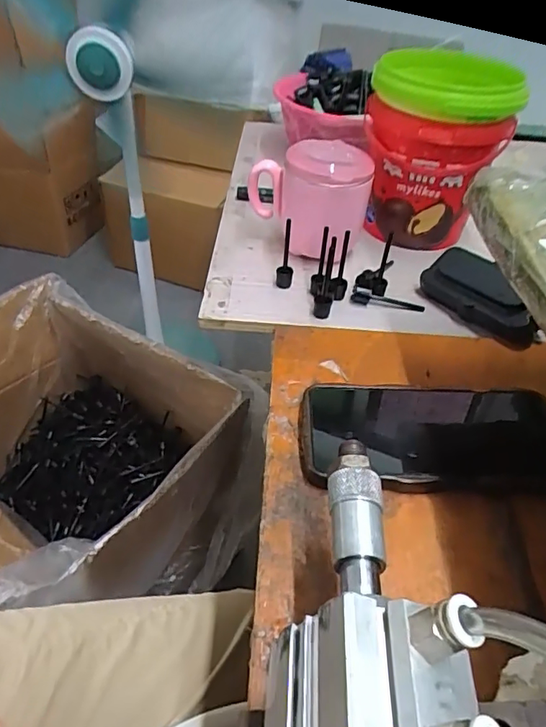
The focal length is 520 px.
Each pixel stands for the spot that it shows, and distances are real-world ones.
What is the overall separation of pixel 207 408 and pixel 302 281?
417 millimetres

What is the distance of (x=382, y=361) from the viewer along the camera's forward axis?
396 mm

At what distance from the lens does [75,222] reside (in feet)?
5.86

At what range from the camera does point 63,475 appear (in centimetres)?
92.8

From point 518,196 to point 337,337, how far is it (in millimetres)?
169

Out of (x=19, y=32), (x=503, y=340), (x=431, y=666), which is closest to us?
(x=431, y=666)

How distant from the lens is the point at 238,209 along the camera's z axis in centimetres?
57.4

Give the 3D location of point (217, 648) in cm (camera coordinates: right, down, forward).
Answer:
(-4.4, 22.5, 41.1)

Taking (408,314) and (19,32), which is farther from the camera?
(19,32)

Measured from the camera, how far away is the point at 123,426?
36.81 inches

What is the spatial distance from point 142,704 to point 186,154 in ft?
4.68

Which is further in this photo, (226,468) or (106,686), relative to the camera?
(226,468)

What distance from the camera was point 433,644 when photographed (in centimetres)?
15.9

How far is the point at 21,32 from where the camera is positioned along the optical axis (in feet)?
4.48

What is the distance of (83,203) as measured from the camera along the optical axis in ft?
5.64

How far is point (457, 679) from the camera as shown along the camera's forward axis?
0.16 m

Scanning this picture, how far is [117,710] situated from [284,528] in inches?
8.19

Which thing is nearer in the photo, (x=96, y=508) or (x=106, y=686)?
(x=106, y=686)

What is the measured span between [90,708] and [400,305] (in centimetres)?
38.6

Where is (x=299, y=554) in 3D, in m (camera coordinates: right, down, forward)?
(0.014, 0.103, 0.281)

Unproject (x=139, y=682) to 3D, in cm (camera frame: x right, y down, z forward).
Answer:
(-9.8, 23.3, 38.1)

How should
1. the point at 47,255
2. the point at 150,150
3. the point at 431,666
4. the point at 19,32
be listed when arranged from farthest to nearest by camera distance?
the point at 47,255, the point at 150,150, the point at 19,32, the point at 431,666

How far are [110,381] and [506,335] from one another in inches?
30.73
